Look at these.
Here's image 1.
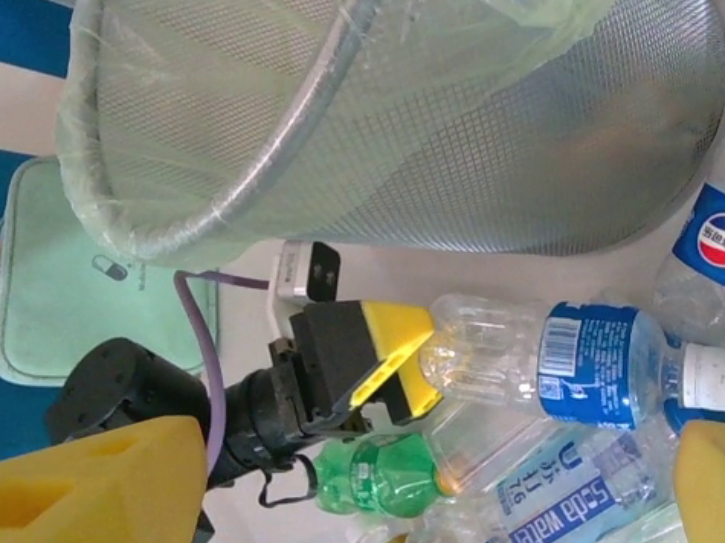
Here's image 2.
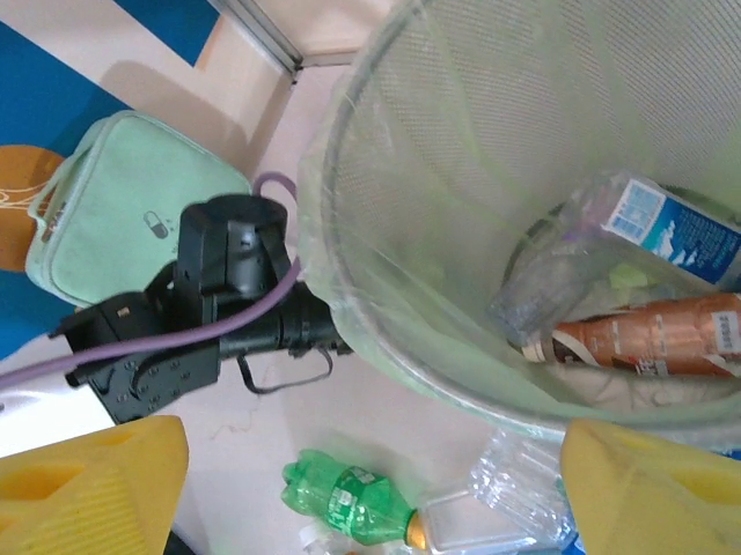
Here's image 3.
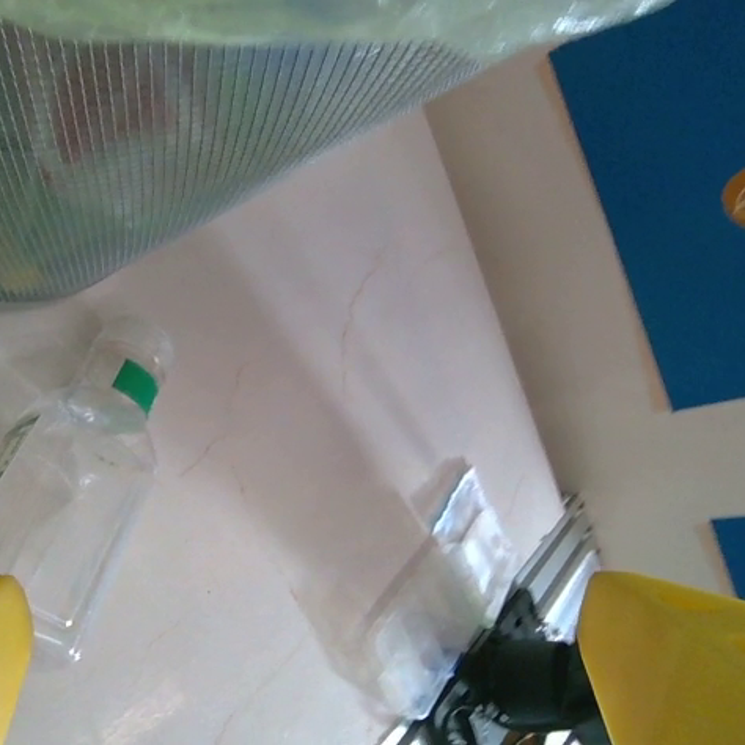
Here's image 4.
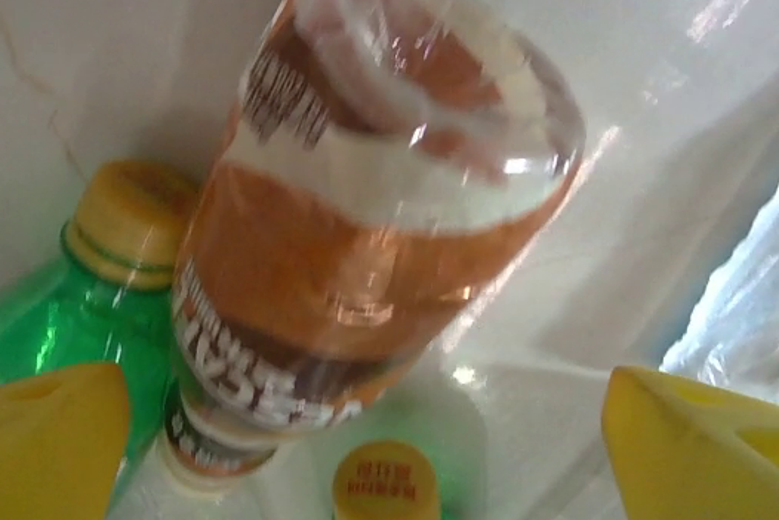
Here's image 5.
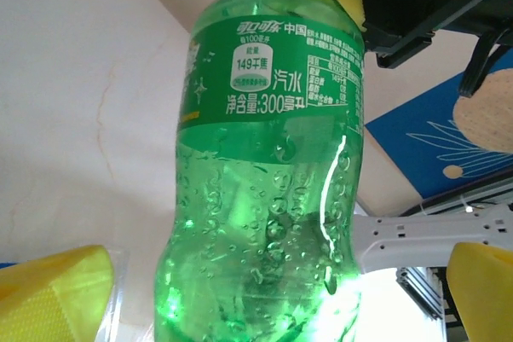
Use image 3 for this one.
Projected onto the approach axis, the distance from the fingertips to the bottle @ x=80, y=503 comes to 0.125 m.
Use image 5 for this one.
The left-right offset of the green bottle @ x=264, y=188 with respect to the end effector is 0.004 m to the left.
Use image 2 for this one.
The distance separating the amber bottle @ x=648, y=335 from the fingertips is 0.316 m.
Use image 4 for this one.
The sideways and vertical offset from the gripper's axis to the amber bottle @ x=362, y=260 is 0.001 m to the left and 0.026 m up.
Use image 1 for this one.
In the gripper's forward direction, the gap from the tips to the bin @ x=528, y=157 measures 0.159 m.
